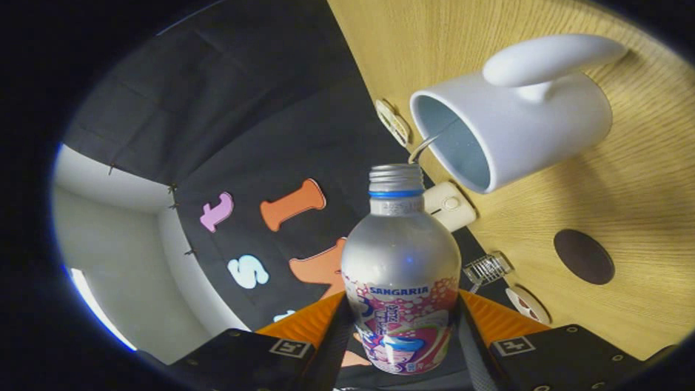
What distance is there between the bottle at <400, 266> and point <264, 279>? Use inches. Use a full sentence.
A string stretched from the bottle at <400, 266> to point <264, 279> would measure 40.3 in.
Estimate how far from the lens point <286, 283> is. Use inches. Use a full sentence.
The depth of point <286, 283> is 36.8 in.
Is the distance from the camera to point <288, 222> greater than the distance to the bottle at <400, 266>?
yes
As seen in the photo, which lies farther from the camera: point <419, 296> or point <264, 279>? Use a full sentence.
Comparing point <419, 296> with point <264, 279>, the object at greater depth is point <264, 279>.
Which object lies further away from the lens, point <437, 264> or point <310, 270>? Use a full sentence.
When point <437, 264> and point <310, 270> are compared by camera distance, the farther is point <310, 270>.
